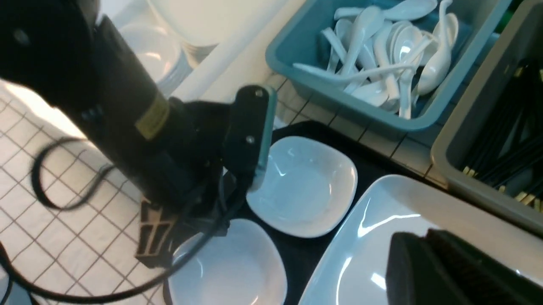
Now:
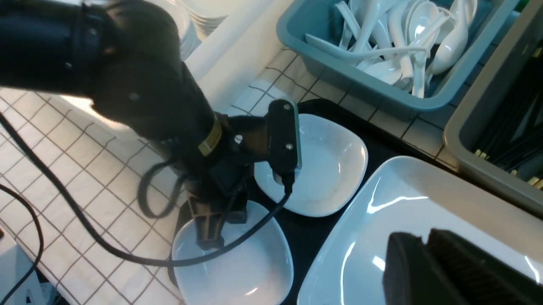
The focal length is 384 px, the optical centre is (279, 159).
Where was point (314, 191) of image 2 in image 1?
[307, 211]
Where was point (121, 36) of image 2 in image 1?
moved
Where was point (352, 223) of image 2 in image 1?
[346, 242]
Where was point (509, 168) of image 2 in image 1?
[497, 185]
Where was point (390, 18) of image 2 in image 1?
[375, 43]
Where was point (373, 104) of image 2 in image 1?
[361, 125]
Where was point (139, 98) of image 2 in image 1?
moved
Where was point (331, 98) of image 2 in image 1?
[321, 120]
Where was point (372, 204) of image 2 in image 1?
[364, 223]
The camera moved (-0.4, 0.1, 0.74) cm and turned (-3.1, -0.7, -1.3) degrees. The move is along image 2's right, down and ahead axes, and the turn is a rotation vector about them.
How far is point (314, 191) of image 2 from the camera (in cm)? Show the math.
Match in image 1: (307, 211)
Lens distortion: small
Without the rotation = (307, 211) rotated by (3.1, 0.7, 1.3) degrees = (311, 191)
Shift in x = 311 - 314 = -3 px, too small to triangulate
Depth by eye ≈ 46.8 cm
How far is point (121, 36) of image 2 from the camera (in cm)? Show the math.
Match in image 1: it moved, so can't triangulate
Depth by eye ≈ 23.5 cm
